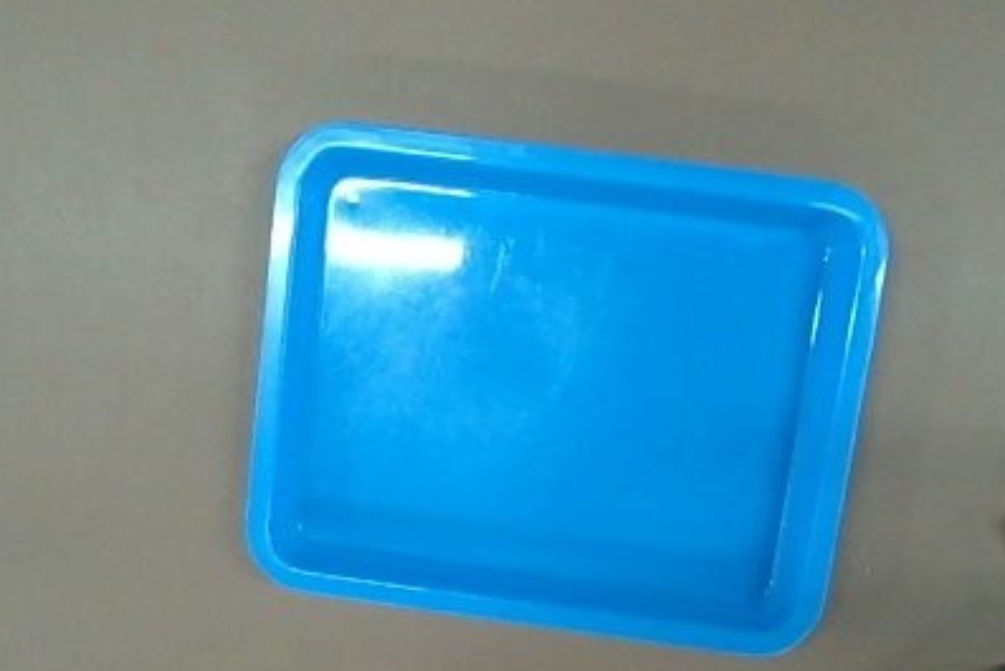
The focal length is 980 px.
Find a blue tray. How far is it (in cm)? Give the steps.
Position in the image: (560, 376)
Endpoints: (263, 348), (853, 426)
Apparent span = √((853 − 263)² + (426 − 348)²) = 595 px
Actual span ≈ 32.9 cm
Distance from the camera = focal length × actual span ÷ apparent span = 980 × 32.9 ÷ 595 = 54.2 cm
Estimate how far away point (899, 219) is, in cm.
54.7
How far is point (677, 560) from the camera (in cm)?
58.1
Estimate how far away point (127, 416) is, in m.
0.586
